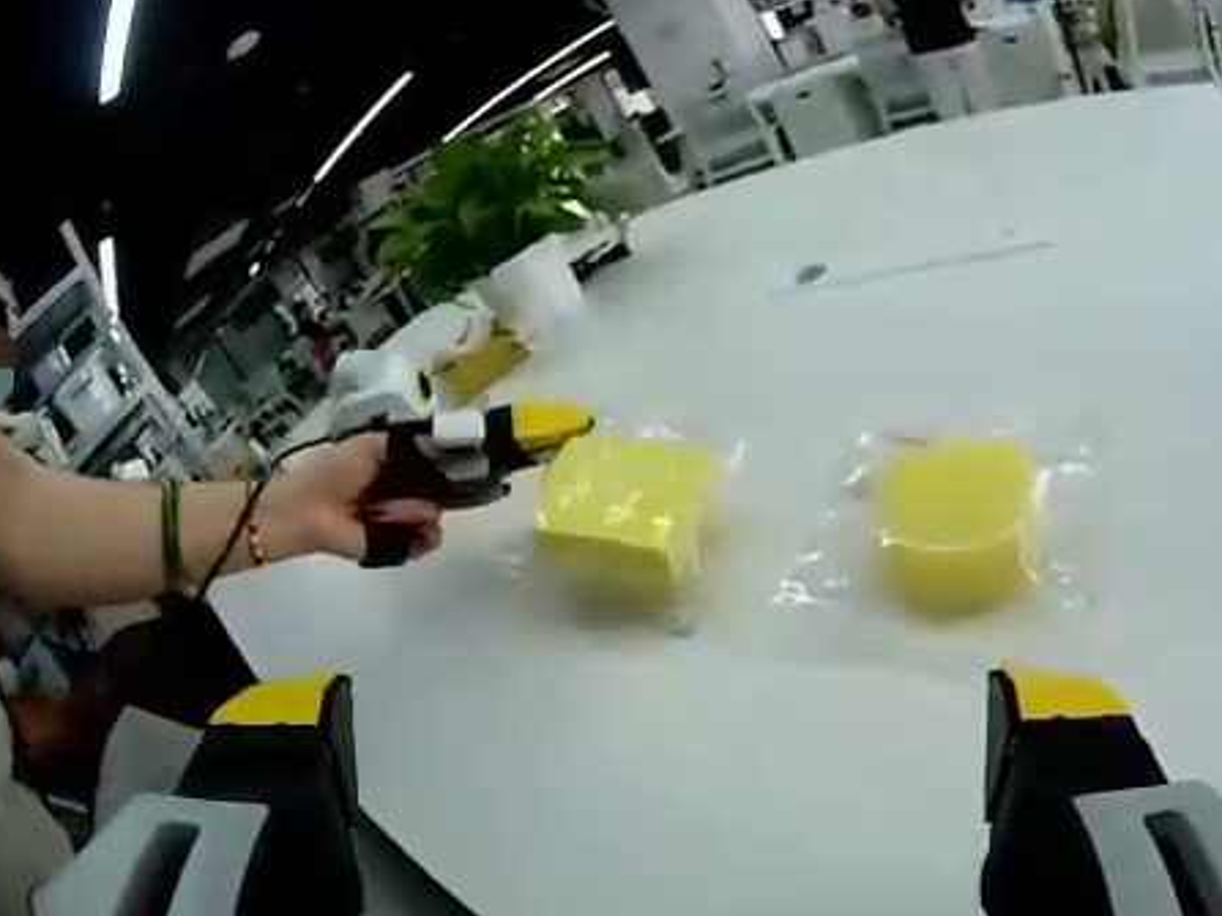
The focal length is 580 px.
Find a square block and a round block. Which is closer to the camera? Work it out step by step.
Square block: at (624, 515), depth ≈ 30.4 cm
Round block: at (955, 523), depth ≈ 21.9 cm
Depths: 21.9 < 30.4
Answer: round block
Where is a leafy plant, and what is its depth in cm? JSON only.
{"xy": [490, 192], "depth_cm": 73.7}
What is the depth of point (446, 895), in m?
0.214
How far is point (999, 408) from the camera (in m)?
0.303
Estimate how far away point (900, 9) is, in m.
2.001
